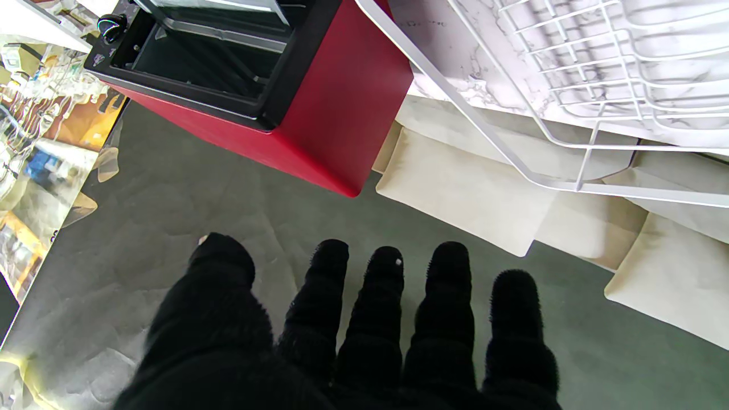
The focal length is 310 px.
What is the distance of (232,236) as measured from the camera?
2.415ft

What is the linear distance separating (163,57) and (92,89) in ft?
5.19

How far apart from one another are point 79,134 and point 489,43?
6.034ft

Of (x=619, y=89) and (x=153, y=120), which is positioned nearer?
(x=619, y=89)

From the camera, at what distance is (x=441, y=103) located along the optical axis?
59.4 cm

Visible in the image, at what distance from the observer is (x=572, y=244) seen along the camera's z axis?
49.9 cm

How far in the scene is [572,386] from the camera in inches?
18.65

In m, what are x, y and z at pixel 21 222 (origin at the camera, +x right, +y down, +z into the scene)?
(-1.580, 0.020, 1.434)

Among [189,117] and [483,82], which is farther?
[483,82]

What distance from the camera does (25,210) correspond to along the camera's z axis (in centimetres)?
144.9

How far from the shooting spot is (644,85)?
0.28m

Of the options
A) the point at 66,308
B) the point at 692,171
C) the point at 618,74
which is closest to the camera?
the point at 618,74

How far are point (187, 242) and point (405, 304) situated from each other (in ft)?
1.79

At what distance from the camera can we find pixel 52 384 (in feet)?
2.54

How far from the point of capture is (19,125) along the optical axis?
5.563 feet

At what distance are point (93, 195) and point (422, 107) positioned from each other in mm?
917

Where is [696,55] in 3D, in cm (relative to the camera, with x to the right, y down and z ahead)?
(22.6, -10.8, 20.2)

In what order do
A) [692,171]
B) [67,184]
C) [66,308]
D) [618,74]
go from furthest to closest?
1. [67,184]
2. [66,308]
3. [692,171]
4. [618,74]

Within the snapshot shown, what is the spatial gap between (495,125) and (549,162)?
0.365 ft

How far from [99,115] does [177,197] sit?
104.4 centimetres

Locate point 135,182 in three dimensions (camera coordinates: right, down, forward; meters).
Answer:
(-0.603, -0.096, 0.837)

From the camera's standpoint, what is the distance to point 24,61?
6.031 feet
